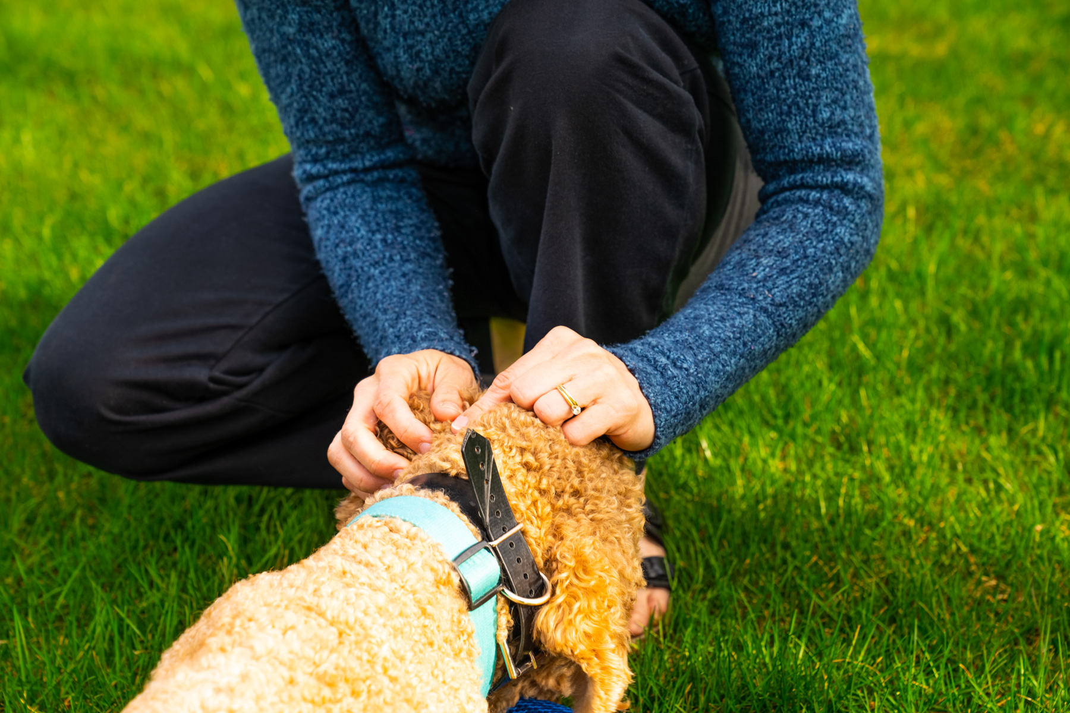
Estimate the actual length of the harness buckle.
39 millimetres
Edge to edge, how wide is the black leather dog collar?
22 millimetres
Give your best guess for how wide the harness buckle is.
26 millimetres
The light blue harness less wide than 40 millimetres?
yes
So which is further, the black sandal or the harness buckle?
the black sandal
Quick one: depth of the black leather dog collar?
828 millimetres
